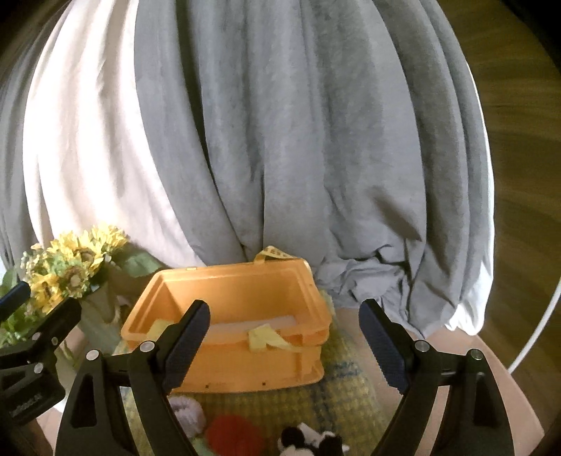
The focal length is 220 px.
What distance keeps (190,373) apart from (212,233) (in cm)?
25.7

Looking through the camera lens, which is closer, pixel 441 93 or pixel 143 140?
pixel 441 93

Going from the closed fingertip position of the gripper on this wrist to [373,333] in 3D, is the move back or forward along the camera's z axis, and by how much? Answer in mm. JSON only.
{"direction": "back", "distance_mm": 42}

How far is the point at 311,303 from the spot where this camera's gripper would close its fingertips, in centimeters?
18.1

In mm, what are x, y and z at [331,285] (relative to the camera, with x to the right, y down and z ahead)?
(112, 104, 497)

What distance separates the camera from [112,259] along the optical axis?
346 mm

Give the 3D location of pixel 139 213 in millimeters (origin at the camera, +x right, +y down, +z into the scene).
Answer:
(-312, -60, 389)

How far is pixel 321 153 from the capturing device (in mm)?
372

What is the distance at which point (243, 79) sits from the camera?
0.973ft

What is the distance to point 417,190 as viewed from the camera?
12.14 inches

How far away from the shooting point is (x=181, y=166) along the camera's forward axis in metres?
0.327

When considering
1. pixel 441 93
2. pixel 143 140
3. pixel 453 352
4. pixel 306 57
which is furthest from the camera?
pixel 143 140

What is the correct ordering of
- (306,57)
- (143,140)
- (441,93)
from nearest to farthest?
(441,93), (306,57), (143,140)

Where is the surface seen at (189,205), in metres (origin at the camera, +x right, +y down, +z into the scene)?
(-0.172, -0.066, 0.365)

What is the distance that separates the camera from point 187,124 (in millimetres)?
293

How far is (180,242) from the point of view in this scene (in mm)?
478

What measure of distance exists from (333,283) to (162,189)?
458 mm

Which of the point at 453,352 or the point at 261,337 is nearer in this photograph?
the point at 261,337

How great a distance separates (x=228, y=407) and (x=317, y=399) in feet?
0.453

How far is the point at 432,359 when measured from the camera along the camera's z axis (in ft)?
0.183

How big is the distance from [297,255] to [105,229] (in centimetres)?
38.6

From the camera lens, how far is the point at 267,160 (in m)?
0.347

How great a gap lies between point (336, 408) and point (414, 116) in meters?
0.472

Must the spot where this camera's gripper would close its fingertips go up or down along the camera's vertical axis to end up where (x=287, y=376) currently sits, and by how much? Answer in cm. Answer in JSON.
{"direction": "down", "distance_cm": 17.5}

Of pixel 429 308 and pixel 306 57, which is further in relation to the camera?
pixel 429 308

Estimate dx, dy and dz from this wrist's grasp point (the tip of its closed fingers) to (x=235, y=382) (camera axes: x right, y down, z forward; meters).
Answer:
(-0.078, 0.186, 0.153)

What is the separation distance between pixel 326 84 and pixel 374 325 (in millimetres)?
414
